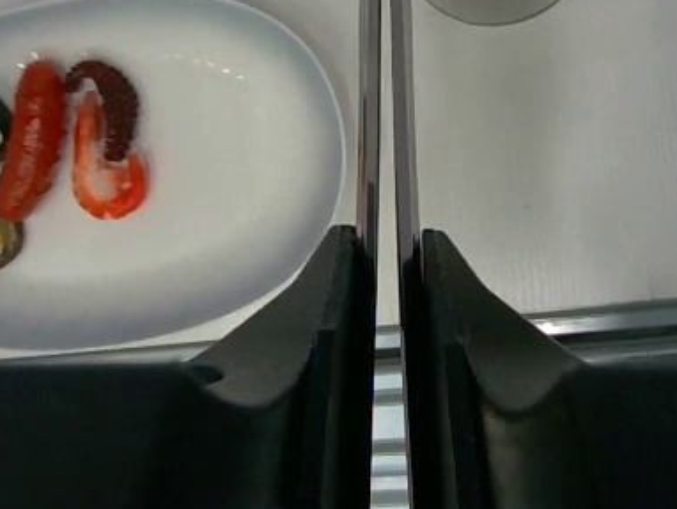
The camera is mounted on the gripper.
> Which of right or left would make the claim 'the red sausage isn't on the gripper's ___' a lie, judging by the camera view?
left
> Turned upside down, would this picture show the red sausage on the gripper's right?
yes
